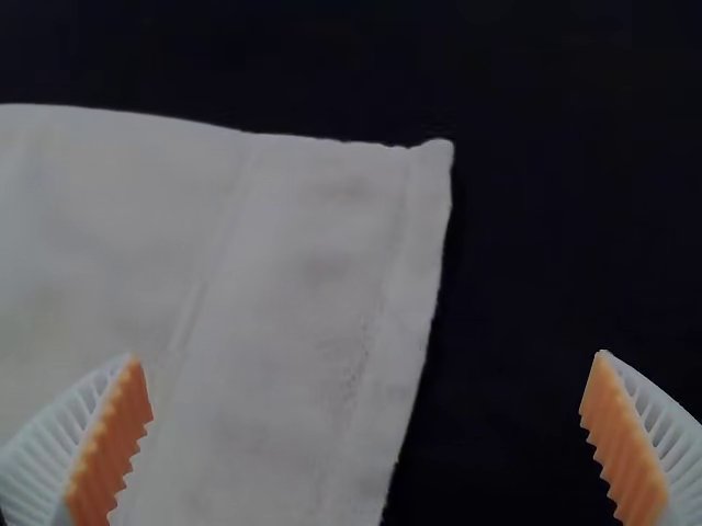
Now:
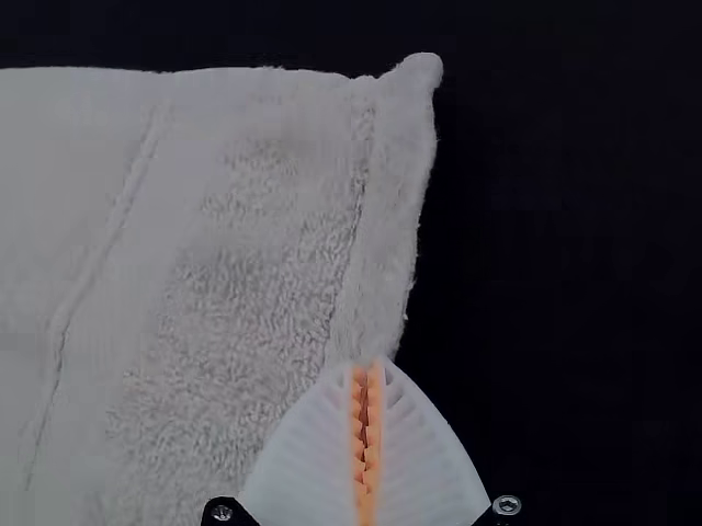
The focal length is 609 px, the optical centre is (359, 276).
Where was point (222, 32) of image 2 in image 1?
[293, 97]
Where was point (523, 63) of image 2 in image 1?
[518, 135]
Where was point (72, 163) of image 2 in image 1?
[175, 189]
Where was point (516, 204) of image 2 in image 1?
[514, 231]
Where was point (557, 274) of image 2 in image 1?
[542, 275]
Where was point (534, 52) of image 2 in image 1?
[525, 127]
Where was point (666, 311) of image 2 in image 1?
[613, 298]
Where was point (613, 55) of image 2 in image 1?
[581, 129]
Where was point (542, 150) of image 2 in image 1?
[530, 196]
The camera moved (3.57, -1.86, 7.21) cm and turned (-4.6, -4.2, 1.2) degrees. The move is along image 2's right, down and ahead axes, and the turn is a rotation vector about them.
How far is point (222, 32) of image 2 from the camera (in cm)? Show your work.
Same point in image 1: (293, 97)
Lens distortion: too large to triangulate
Depth by eye ≈ 19.4 cm
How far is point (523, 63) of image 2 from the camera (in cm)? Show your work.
Same point in image 1: (518, 135)
Lens distortion: too large to triangulate
Depth by eye ≈ 16.3 cm
